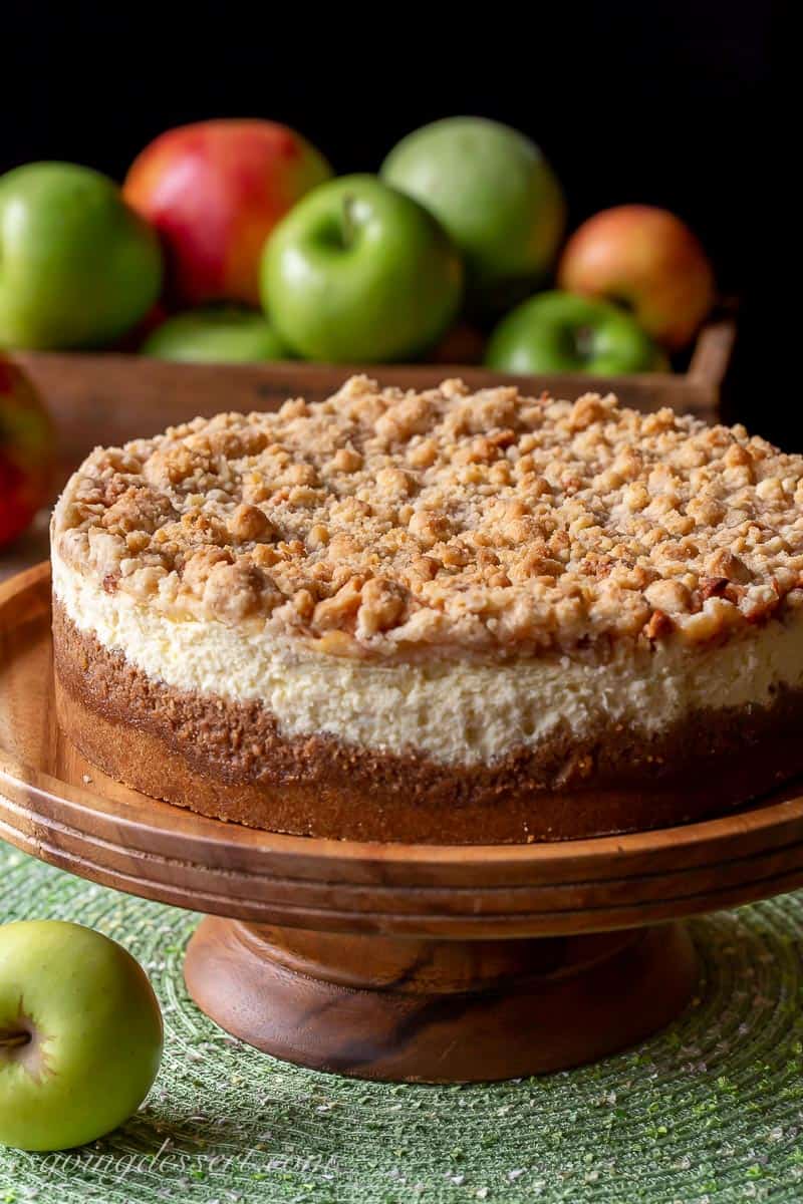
A gripper closing on the green apple at (360,275) needs an opening of about 7.8cm.
Of the red apple at (219,200) and the cake stand pedestal base at (437,995), the one farther from the camera is the red apple.
The green apple at (360,275) lies at roughly 98.7cm from the camera.
The width across the red apple at (219,200) works out to 8.1cm.
Taking its longest dimension, the cake stand pedestal base at (437,995) measures about 14.2cm.
